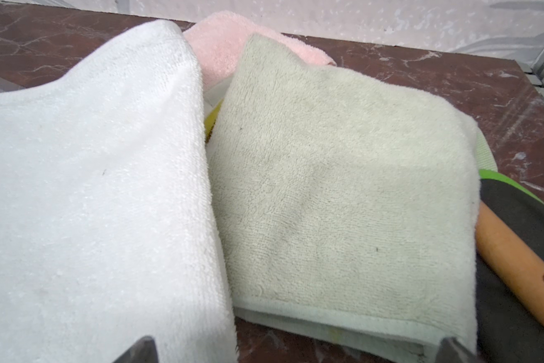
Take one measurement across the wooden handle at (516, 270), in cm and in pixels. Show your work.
True size ≈ 2.4 cm
Opposite edges: (505, 283), (534, 253)
Size in the image = sqrt((534 - 505)^2 + (283 - 253)^2) = 42 px
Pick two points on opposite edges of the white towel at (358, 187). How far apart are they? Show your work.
True size ≈ 17.9 cm
Opposite edges: (315, 336), (389, 84)
Size in the image = sqrt((389 - 315)^2 + (336 - 84)^2) = 263 px
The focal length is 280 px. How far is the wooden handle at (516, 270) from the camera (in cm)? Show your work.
Distance = focal length * true size / size in the image = 280 * 2.4 / 42 = 16.0 cm
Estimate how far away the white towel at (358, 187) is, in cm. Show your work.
Distance = focal length * true size / size in the image = 280 * 17.9 / 263 = 19.1 cm
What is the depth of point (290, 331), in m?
0.153
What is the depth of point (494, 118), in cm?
30.2
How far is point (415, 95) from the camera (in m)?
0.218
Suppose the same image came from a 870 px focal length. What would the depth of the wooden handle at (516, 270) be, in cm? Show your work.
Distance = focal length * true size / size in the image = 870 * 2.4 / 42 = 49.7 cm
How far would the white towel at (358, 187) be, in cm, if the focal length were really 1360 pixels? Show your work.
Distance = focal length * true size / size in the image = 1360 * 17.9 / 263 = 92.6 cm
